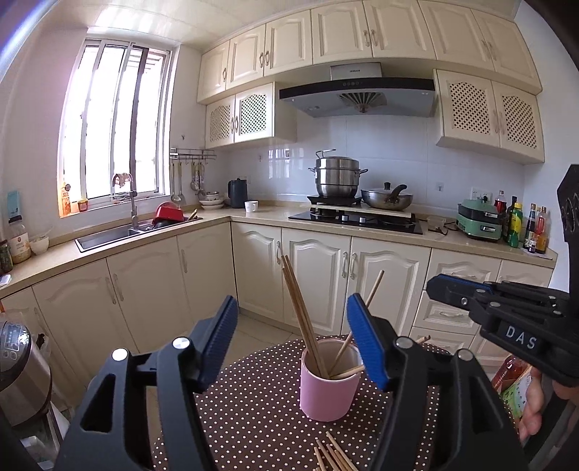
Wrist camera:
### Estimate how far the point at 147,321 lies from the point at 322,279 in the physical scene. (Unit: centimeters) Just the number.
104.1

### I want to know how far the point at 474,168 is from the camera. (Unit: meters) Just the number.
1.073

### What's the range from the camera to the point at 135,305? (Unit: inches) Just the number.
36.8

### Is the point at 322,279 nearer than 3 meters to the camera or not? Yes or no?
yes

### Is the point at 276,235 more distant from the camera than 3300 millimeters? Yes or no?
no

